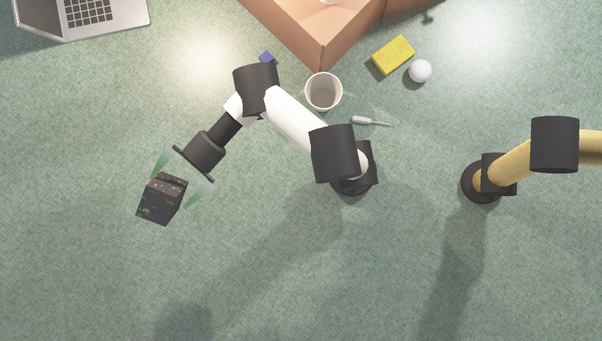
gripper aperture needed for the sponge at (392,55) (m)?
Answer: About 0.06 meters.
gripper aperture needed for the ball (m)?
Answer: About 0.05 meters.
What distance is the ball from the camera at (m)?
Answer: It's 2.15 meters away.
Depth of the sponge at (392,55) from the viewer (m)?
Answer: The depth is 2.18 meters.
The screwdriver and the box at (162,198): which of them is farther from the lens?
Answer: I think the screwdriver.
How far from the box at (162,198) is the ball at (420,70) (m)?
Answer: approx 0.74 meters
What's the end-to-end length of the sponge at (392,55) (m)?
Answer: Around 0.10 meters, longest side.
